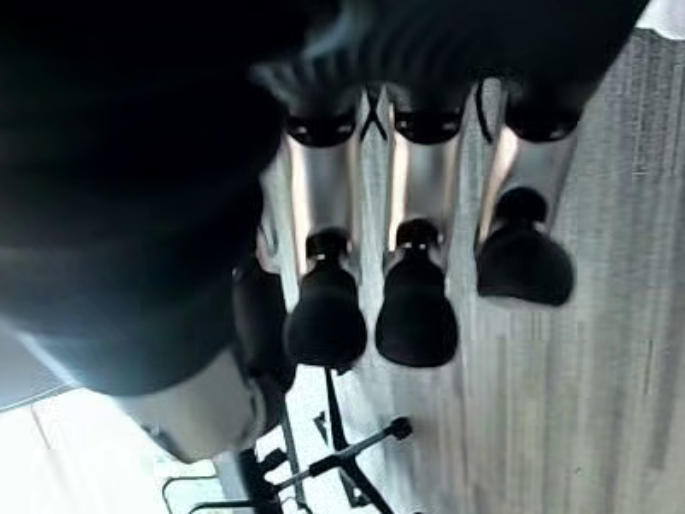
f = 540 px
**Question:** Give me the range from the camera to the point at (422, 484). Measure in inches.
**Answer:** roughly 51.5 in

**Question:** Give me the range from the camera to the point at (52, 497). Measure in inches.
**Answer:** roughly 82.9 in

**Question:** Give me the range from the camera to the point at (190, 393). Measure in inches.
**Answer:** roughly 4.0 in

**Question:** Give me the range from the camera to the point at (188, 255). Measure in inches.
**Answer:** roughly 3.0 in

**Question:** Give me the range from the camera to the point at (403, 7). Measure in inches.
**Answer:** roughly 2.8 in

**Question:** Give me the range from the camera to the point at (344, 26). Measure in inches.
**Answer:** roughly 2.8 in

